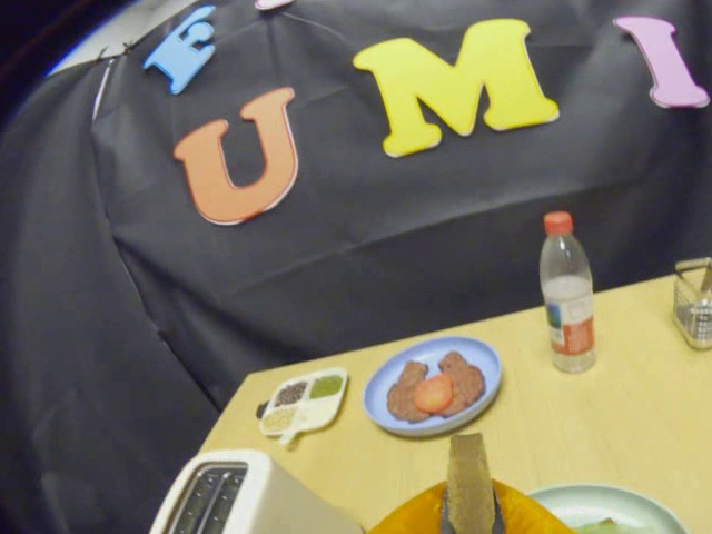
Query: Estimate the distance from the camera to pixel <340, 272>. (Unit: inches) Leave out the unit.
Result: 31.6
Query: Estimate the distance from the camera to pixel <675, 136>. (Unit: inches) Leave out the unit.
Result: 20.0
Query: Estimate the distance from the camera to pixel <553, 166>. (Unit: inches) Leave out the unit.
Result: 24.9
Query: Estimate the distance from the camera to pixel <295, 236>. (Unit: inches) Leave out the unit.
Result: 31.5
Query: Estimate the distance from the camera to pixel <269, 215>. (Unit: inches) Leave out the unit.
Result: 31.5
